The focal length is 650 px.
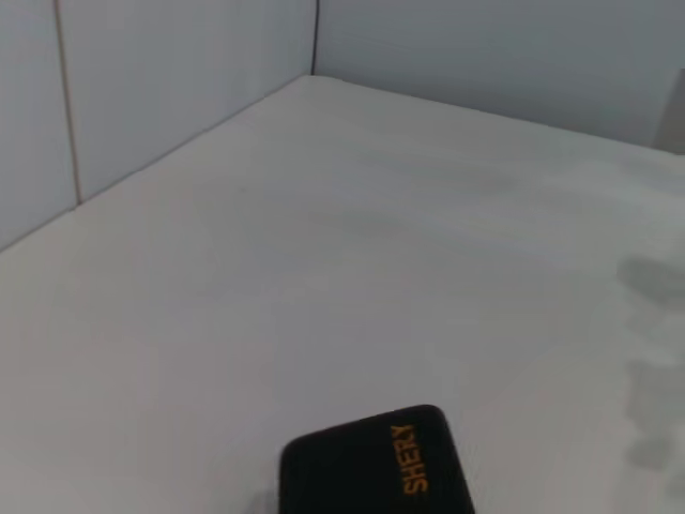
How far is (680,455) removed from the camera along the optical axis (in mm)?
315

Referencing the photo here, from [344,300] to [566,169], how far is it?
307mm

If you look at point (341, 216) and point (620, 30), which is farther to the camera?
point (620, 30)

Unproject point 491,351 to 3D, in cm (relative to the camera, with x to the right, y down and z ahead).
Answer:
(8.7, 5.1, 36.5)

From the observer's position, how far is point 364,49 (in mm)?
708

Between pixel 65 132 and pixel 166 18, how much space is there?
12.0 centimetres

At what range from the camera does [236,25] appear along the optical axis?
0.562 metres

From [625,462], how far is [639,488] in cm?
1.5

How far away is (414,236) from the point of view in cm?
46.3

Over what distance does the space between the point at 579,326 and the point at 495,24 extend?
38.4cm

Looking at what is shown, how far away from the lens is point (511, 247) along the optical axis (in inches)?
18.24

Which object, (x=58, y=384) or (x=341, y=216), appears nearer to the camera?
(x=58, y=384)

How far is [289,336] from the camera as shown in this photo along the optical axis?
0.356 metres

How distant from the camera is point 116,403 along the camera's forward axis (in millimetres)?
303

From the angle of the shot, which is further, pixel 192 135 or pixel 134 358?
pixel 192 135

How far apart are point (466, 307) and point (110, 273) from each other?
0.212 meters

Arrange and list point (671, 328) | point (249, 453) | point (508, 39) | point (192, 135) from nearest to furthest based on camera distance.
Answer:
point (249, 453) → point (671, 328) → point (192, 135) → point (508, 39)

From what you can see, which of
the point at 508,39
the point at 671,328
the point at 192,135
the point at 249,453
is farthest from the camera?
the point at 508,39

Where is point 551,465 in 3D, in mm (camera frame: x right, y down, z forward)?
(99, 94, 301)

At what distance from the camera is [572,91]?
0.668 metres

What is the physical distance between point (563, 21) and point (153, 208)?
17.41 inches

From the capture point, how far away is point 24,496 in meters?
0.257

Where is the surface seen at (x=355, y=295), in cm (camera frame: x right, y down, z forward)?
(1.2, 2.1, 39.5)
